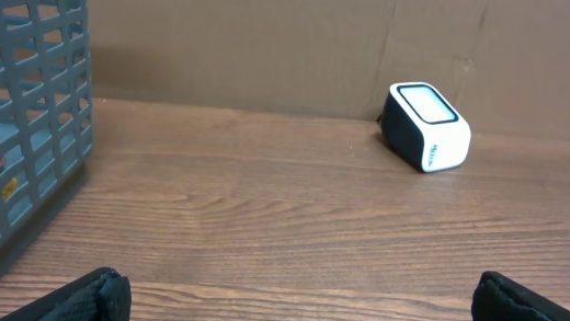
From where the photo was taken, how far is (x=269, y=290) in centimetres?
29.7

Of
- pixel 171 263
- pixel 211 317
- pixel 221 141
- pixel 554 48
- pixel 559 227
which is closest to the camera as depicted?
pixel 211 317

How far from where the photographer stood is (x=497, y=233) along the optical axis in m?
0.38

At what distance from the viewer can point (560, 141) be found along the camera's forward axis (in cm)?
62.0

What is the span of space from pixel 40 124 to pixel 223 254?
18.3cm

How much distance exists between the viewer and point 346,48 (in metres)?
0.57

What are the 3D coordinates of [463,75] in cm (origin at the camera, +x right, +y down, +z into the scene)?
(30.0, -14.4, 59.0)

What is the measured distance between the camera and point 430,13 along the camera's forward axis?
21.38 inches

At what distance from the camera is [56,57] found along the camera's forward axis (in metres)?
0.29

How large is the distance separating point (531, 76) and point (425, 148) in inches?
11.30

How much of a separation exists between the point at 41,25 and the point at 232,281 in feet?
0.80

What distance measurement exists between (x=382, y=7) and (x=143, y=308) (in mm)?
509

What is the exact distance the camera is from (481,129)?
2.089ft

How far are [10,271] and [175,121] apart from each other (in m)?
0.31

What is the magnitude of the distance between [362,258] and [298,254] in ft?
0.20

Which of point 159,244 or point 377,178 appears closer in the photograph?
point 159,244

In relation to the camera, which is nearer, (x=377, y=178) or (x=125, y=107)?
(x=377, y=178)

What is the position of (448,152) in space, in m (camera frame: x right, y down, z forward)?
(0.227, -0.011, 0.487)

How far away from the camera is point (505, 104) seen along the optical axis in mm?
614

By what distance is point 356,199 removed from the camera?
1.377 feet

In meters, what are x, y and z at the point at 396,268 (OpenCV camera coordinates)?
(0.104, 0.102, 0.329)

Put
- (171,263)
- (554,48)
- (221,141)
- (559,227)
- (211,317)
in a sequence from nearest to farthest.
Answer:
(211,317)
(171,263)
(559,227)
(221,141)
(554,48)

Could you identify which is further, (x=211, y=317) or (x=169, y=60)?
(x=169, y=60)
